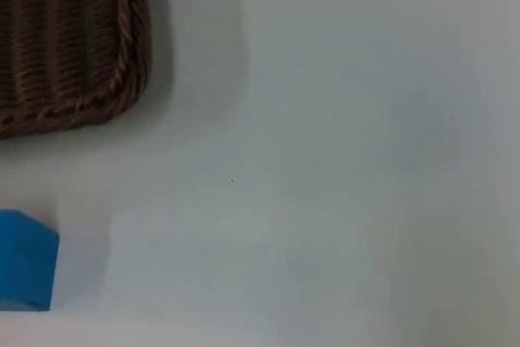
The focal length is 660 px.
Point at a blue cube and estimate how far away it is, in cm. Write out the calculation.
Position in the image: (12, 261)
Opposite edges: (16, 210), (16, 310)
Span in the image = 310 - 210 = 100 px
True span ≈ 5.8 cm
Distance = focal length · true span / span in the image = 660 · 5.8 / 100 = 38.3 cm
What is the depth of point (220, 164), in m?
0.408
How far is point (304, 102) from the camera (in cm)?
41.3
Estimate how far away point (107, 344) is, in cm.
38.6
